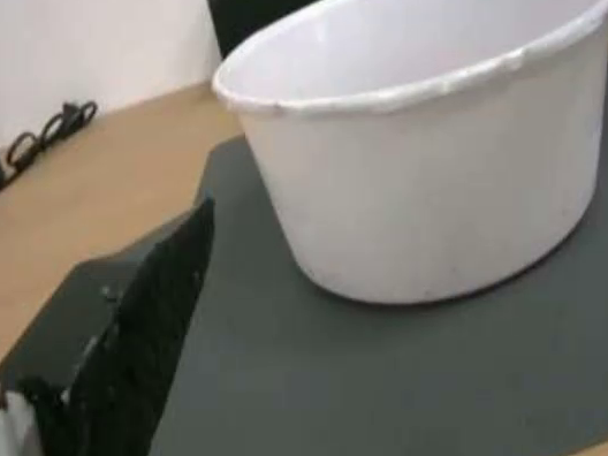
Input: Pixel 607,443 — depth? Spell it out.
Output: eighteen centimetres
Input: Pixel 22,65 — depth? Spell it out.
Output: eighty centimetres
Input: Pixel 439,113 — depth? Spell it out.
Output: twenty-two centimetres
